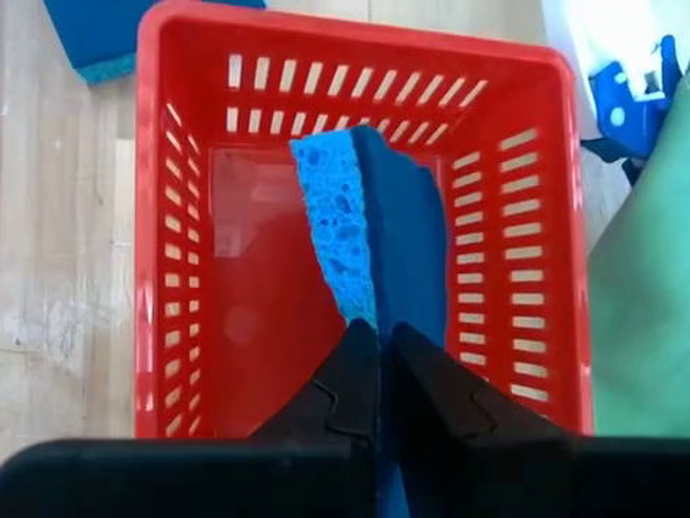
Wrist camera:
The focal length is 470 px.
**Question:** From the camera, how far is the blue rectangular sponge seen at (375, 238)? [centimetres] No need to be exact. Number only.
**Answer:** 10

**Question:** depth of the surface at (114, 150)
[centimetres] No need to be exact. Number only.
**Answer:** 15

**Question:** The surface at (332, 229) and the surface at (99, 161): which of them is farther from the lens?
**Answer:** surface at (99, 161)

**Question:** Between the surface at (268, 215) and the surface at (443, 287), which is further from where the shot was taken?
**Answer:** surface at (268, 215)

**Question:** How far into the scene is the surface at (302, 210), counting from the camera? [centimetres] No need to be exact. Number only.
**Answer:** 16

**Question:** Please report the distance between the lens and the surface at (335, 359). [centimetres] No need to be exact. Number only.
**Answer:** 8

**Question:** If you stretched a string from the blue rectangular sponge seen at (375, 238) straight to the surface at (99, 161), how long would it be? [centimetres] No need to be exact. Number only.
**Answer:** 10

